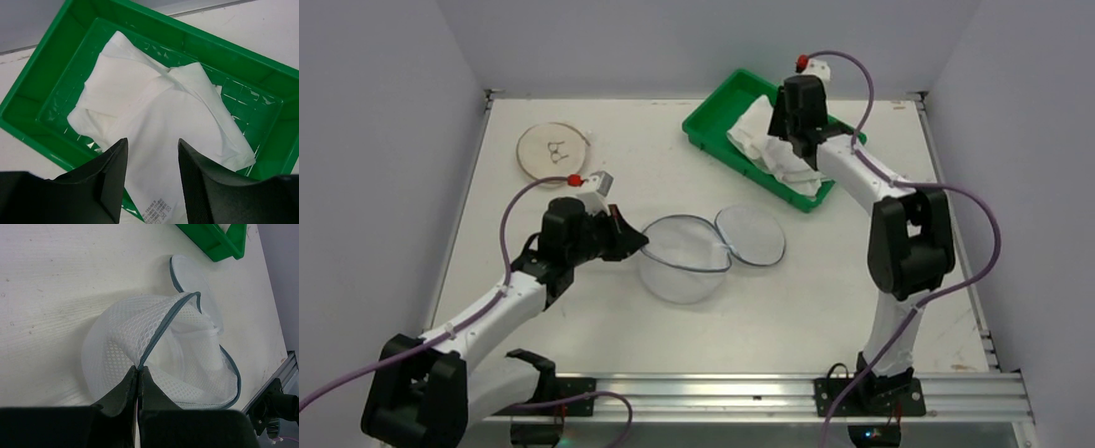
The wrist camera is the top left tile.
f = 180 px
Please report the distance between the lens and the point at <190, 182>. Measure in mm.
94 millimeters
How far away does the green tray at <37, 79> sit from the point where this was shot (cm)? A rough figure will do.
28 centimeters
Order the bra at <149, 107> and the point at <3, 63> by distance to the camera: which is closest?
The bra at <149, 107>
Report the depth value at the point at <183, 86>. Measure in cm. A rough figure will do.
24 centimeters
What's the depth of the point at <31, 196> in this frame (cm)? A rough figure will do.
4 centimeters
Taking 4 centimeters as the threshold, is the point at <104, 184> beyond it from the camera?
Yes
